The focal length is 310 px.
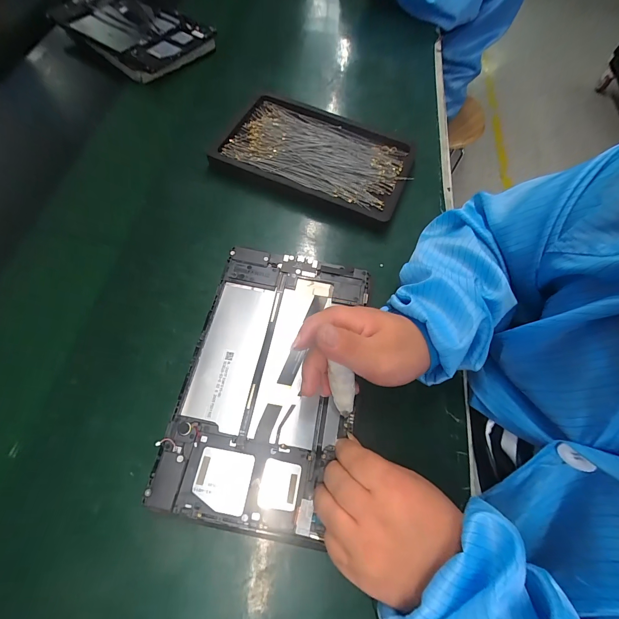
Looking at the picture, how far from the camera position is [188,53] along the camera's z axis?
510 millimetres

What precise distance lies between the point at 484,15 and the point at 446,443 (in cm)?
87.2

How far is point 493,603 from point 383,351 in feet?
0.434

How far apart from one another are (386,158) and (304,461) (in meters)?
0.385

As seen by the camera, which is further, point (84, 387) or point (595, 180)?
point (84, 387)

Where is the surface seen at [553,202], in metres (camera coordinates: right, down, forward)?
(0.182, -0.080, 0.230)

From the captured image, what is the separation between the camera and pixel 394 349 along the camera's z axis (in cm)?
21.5

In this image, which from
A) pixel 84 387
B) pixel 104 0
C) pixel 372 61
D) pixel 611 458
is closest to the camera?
pixel 611 458

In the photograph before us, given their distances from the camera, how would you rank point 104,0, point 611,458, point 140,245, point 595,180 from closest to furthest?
point 611,458 → point 595,180 → point 140,245 → point 104,0

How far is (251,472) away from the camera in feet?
0.800

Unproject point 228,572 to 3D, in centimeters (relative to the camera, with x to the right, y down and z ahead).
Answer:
(-6.2, 20.3, 23.9)

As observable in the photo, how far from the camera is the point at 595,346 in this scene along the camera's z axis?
19.6 centimetres

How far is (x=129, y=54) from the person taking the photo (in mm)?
471

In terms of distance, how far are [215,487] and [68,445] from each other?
0.448 feet

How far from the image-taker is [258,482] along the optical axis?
24.2 centimetres

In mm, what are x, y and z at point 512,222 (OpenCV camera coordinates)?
(166, -71, 252)

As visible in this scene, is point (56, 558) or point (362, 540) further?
point (56, 558)

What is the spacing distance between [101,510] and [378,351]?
0.838 ft

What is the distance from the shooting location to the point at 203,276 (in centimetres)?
34.5

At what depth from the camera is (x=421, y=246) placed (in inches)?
11.39

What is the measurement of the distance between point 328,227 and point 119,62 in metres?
0.441

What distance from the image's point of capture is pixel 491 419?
270 mm

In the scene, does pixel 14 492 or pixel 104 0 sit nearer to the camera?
pixel 14 492
